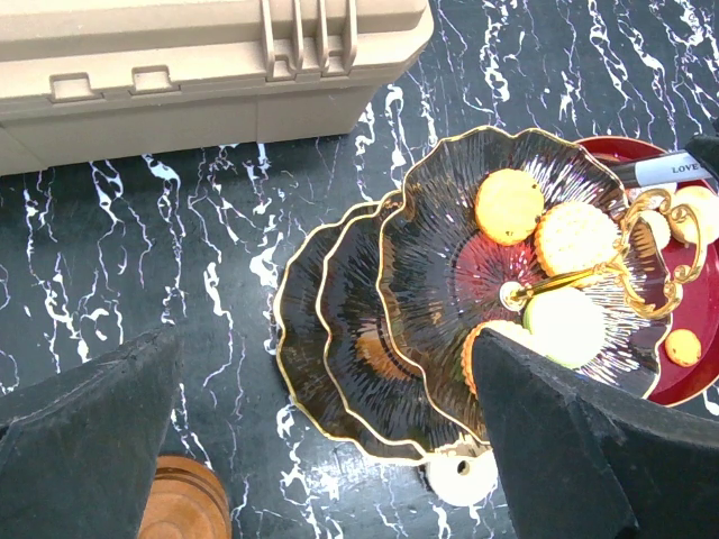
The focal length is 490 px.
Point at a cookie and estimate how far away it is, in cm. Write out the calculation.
Position in the image: (508, 207)
Edges: (492, 238), (525, 172)
Apparent size = sqrt((525 - 492)**2 + (238 - 172)**2) = 74 px
Real size ~ 4.3 cm
Distance from the camera = focal length * real size / apparent size = 490 * 4.3 / 74 = 28.5 cm
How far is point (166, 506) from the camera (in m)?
0.408
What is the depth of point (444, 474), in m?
0.455
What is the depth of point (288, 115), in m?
0.436
